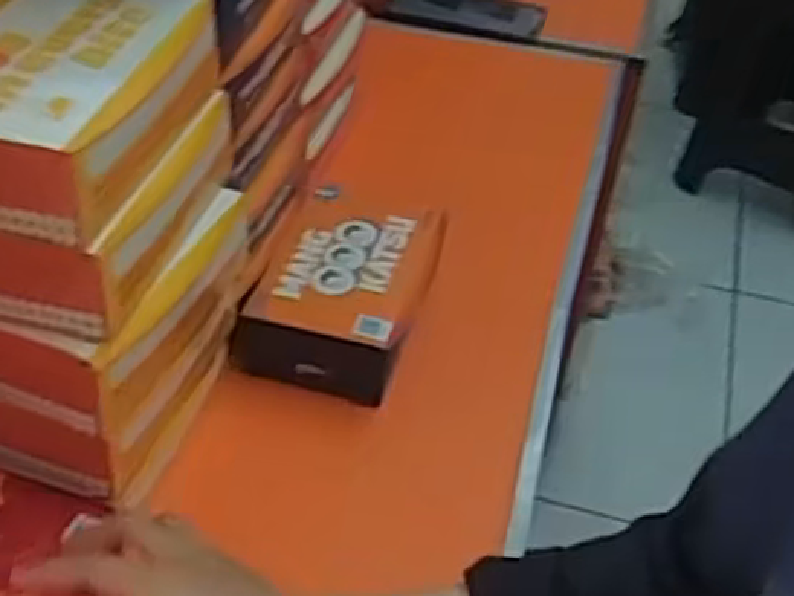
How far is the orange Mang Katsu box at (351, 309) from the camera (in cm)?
86.8
